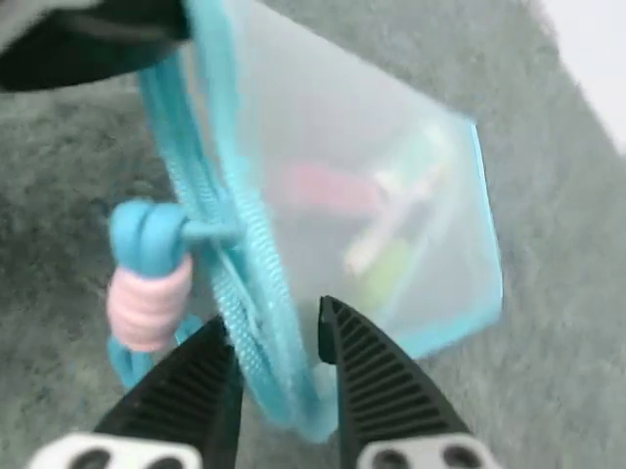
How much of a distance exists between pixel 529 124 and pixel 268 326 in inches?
12.90

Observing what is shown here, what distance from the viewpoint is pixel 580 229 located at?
34.8 centimetres

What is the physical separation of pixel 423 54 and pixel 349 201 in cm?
17.1

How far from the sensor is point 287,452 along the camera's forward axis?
190mm

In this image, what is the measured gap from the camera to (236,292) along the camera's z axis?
0.110 metres

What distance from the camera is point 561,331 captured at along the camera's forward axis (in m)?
0.302

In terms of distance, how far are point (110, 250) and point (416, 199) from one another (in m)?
0.154

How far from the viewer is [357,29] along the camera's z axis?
295 millimetres

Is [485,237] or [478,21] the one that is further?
[478,21]

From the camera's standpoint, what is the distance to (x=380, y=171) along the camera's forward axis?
23.1cm

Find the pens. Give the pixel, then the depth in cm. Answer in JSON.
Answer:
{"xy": [381, 235], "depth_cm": 21.9}

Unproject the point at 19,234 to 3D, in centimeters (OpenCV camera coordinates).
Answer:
(-11.8, 0.0, 17.3)

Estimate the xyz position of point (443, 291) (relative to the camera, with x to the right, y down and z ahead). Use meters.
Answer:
(0.066, 0.031, 0.241)

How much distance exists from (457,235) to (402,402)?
0.184 m

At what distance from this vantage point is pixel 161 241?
0.092 meters

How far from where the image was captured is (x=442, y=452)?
7.4 cm

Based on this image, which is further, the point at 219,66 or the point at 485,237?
the point at 485,237

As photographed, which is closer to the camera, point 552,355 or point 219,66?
point 219,66
